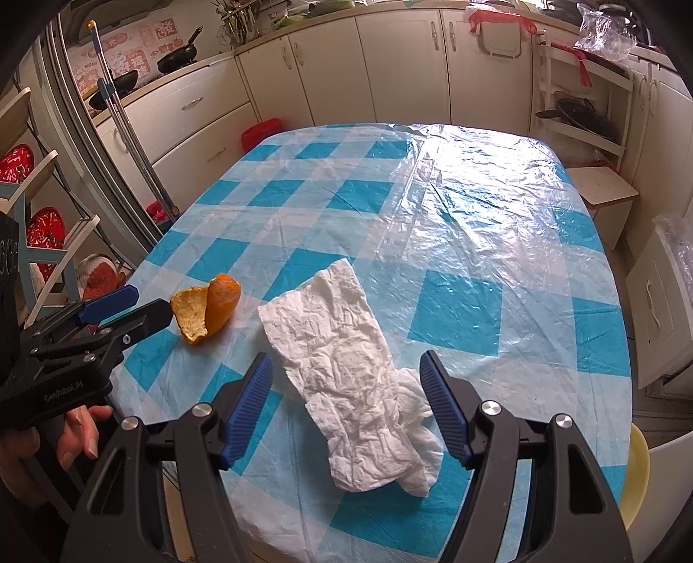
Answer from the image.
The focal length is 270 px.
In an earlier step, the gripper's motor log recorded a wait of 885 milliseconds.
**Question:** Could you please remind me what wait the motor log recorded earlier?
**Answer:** The motor log recorded a wait of 885 milliseconds.

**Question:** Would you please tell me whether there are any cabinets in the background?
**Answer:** Yes, there are white cabinets in the background.

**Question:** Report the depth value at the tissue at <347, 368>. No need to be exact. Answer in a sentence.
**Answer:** From the lens, the tissue at <347, 368> is about 13 cm away.

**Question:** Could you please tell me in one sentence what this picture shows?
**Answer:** A kitchen table with a blue and white checked cover holds a crumpled white tissue and a piece of orange peel, with gripper jaws in the foreground.

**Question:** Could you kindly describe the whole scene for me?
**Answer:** The view is of a kitchen, with a table under a shiny blue and white checked cover in the middle. A crumpled white tissue and some orange peel lie on it, and black gripper jaws with blue pads reach in from the bottom and left, with part of a hand at the lower left. White cabinets line the back, with pans on the counter and open shelves at the sides.

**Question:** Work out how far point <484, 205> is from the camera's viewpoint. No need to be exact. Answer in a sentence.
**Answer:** Point <484, 205> lies at roughly 21 cm from the camera.

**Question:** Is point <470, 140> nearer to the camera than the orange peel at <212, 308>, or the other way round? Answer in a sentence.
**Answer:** The nearer to the camera, of the orange peel at <212, 308> and point <470, 140>, is the orange peel at <212, 308>.

